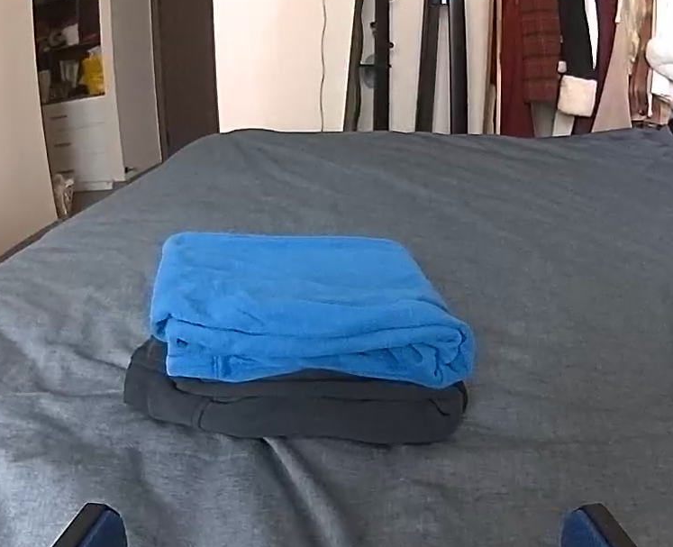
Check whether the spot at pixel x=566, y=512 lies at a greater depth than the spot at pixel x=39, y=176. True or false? false
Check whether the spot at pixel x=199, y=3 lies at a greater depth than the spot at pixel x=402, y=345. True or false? true
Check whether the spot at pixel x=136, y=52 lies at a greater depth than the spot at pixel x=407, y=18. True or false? true
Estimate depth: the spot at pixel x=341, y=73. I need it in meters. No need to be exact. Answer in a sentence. The z-distance from the camera to the spot at pixel x=341, y=73 is 2.0 metres.
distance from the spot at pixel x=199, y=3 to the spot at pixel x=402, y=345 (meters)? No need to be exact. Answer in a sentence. distance from the spot at pixel x=199, y=3 to the spot at pixel x=402, y=345 is roughly 3.4 metres
